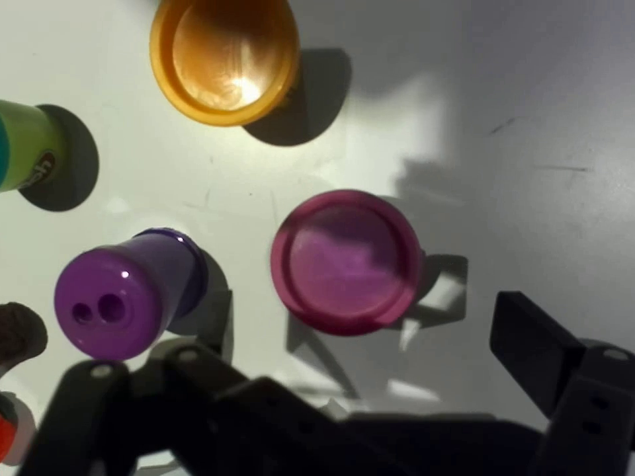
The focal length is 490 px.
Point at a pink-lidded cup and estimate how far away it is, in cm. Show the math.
Position in the image: (347, 261)
Opposite edges: (275, 288), (417, 237)
Span in the image = √((417 - 275)² + (288 - 237)²) = 151 px
Real span ≈ 5.1 cm
Depth = focal length × real span / span in the image = 490 × 5.1 / 151 = 16.5 cm
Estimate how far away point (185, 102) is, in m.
0.165
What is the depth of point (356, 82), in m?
0.203
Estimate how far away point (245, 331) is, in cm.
23.6
